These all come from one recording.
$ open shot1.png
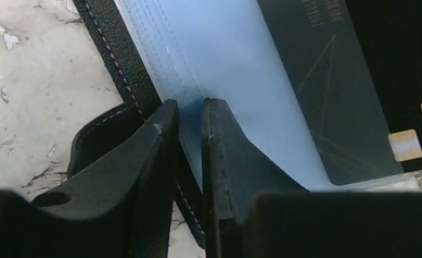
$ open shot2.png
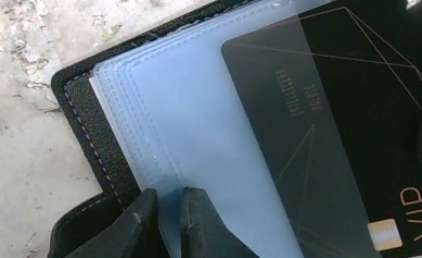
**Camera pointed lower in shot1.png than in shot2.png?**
yes

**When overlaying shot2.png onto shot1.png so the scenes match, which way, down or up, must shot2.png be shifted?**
up

